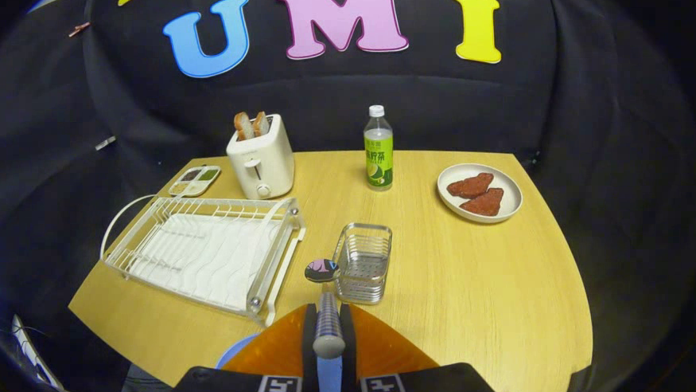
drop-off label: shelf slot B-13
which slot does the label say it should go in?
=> slot B-13
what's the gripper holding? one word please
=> spoon
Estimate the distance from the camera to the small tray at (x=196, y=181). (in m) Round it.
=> 0.71 m
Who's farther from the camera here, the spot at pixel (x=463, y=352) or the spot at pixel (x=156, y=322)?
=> the spot at pixel (x=156, y=322)
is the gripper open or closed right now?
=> closed on something
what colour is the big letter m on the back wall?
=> the letter m is pink.
